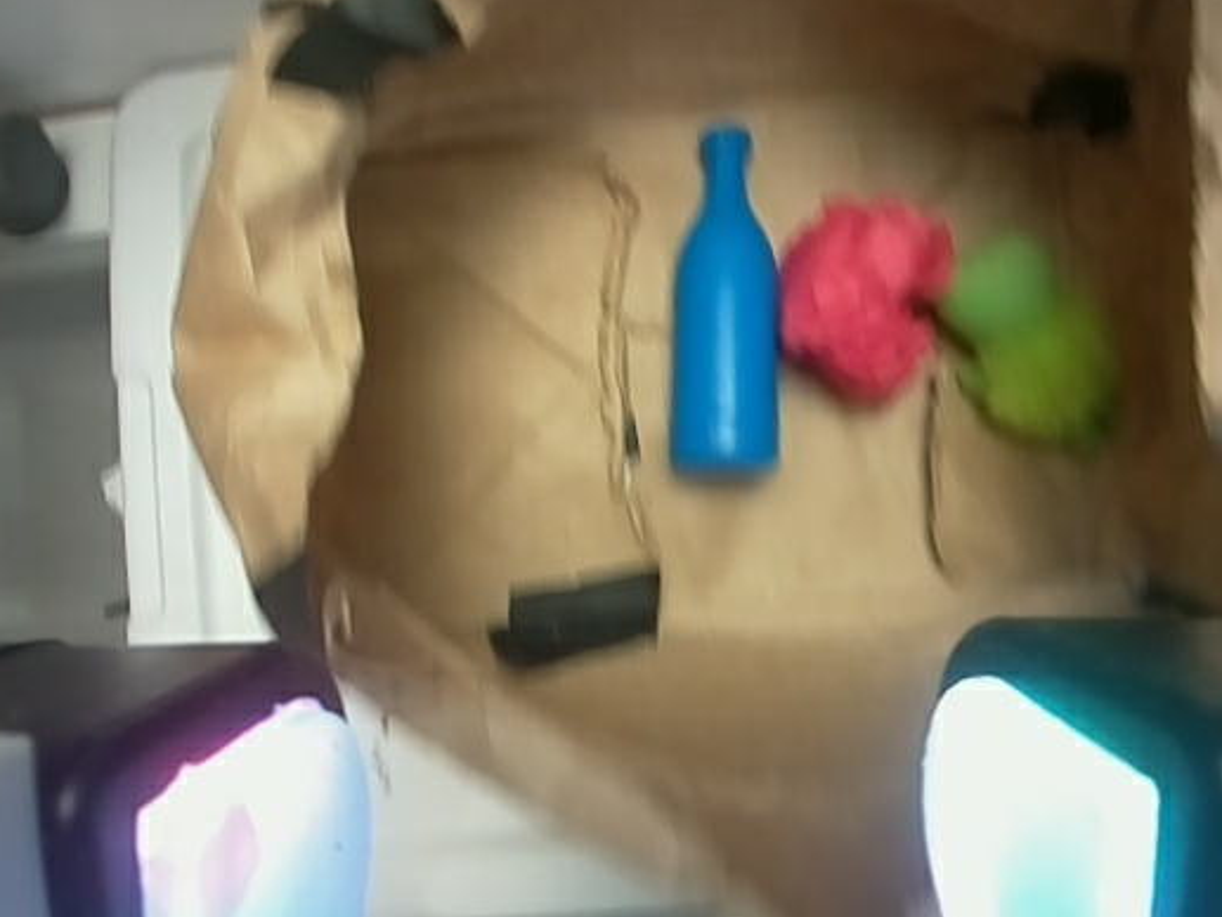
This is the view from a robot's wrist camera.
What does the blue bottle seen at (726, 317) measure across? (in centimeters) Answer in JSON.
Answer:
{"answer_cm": 3.1}
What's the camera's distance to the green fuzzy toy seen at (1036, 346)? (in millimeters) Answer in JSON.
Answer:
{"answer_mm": 230}
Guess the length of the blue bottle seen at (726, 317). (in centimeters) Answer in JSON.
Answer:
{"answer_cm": 11.5}
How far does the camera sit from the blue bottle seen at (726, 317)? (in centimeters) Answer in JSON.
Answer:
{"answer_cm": 23.1}
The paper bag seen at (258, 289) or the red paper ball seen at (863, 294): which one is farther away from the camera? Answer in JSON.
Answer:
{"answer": "red paper ball"}
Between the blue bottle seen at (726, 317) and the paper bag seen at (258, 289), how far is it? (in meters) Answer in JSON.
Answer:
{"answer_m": 0.129}
